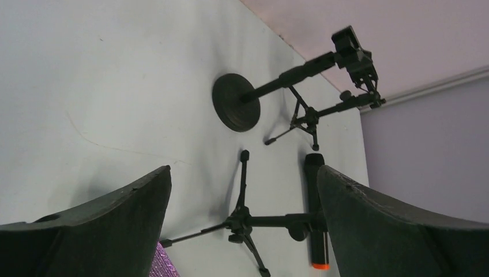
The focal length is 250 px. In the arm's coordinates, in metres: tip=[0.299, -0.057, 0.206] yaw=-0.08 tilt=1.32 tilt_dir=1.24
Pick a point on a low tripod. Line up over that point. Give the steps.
Low tripod: pixel (242, 219)
Going straight down, the gripper lands at: (122, 198)
Error right in the image ≈ 0.151 m
Error up in the image ≈ -0.021 m
Image right, in the arm's axes = (cos(yaw), sin(yaw)) = (cos(-0.08), sin(-0.08)) = (0.997, -0.080)
Image up, in the arm's axes = (-sin(yaw), cos(yaw)) = (0.080, 0.997)
Move = error right × image right + error up × image up = 0.151 × (0.997, -0.080) + (-0.021) × (0.080, 0.997) = (0.149, -0.033) m
New position = tip + move = (0.299, -0.057) + (0.149, -0.033) = (0.448, -0.090) m
Distance to move = √(0.149² + (-0.033)²) = 0.153 m
Lined up before moving (within 0.02 m)? 0.153 ≥ 0.02, so no
